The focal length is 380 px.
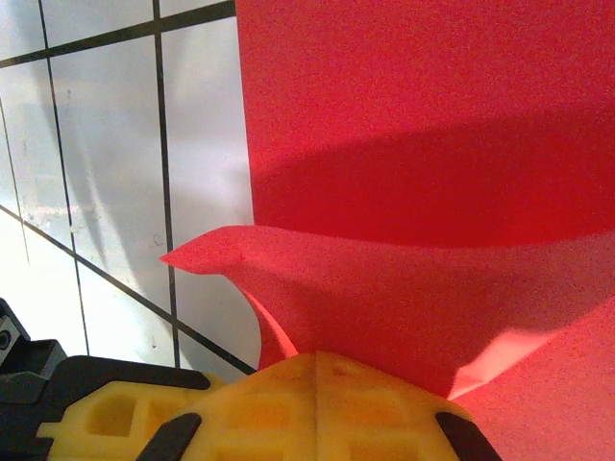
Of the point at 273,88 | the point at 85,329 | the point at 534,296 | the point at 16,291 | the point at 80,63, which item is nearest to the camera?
the point at 534,296

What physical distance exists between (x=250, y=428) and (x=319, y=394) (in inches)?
0.58

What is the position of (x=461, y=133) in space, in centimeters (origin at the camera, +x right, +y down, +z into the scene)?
(2.6, -1.7, 6.3)

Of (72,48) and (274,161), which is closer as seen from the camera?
(274,161)

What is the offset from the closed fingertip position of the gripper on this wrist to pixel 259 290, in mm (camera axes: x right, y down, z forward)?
(-15, -19, 9)

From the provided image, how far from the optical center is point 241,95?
0.315 feet

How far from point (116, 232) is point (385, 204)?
0.130 meters

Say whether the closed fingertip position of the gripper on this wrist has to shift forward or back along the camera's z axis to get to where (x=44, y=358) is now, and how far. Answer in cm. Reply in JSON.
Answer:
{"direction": "forward", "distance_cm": 3.5}

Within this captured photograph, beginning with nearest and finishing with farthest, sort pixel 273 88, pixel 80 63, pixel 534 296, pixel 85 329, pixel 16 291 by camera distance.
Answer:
1. pixel 534 296
2. pixel 273 88
3. pixel 80 63
4. pixel 85 329
5. pixel 16 291

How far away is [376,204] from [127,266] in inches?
4.92

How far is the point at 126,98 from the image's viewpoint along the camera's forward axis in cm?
13.5

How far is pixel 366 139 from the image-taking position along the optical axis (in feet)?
0.245

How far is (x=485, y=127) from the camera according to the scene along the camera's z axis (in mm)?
60

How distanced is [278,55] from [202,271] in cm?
6.7

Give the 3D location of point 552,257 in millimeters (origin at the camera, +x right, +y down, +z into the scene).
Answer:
(38, 4, 58)

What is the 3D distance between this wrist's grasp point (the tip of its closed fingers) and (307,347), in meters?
0.007

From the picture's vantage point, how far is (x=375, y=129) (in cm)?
7.3

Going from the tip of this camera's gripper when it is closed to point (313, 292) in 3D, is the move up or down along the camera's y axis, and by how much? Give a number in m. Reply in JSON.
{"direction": "up", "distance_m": 0.021}

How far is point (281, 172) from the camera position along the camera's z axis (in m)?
0.092

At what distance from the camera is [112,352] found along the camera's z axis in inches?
7.59

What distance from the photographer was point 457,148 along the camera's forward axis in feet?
0.209

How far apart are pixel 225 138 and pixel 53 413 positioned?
8.0 centimetres

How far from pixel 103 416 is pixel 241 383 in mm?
45

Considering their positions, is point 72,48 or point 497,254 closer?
point 497,254

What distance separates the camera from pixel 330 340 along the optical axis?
90 millimetres

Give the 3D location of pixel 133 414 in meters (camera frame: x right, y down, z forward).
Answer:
(-0.045, 0.047, 0.098)

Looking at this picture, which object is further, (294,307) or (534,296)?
(294,307)
